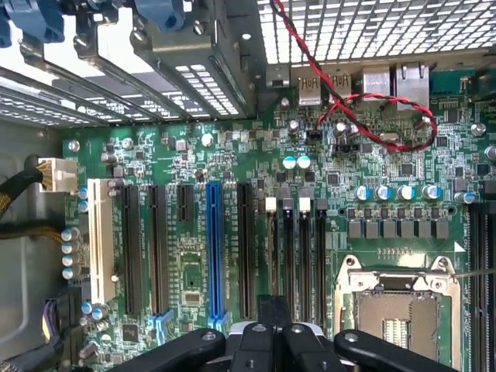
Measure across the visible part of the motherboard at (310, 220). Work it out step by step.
Real size ≈ 28.4 cm
Edge pixels: (66, 220), (487, 220)
Size in pixels = 487 - 66 = 421 px
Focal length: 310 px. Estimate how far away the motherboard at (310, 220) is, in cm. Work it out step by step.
Depth = focal length * real size / size in pixels = 310 * 28.4 / 421 = 20.9 cm
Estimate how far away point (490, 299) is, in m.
0.187
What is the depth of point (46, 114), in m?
0.181
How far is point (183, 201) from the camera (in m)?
0.205
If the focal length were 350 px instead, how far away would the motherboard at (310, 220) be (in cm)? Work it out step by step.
Depth = focal length * real size / size in pixels = 350 * 28.4 / 421 = 23.6 cm
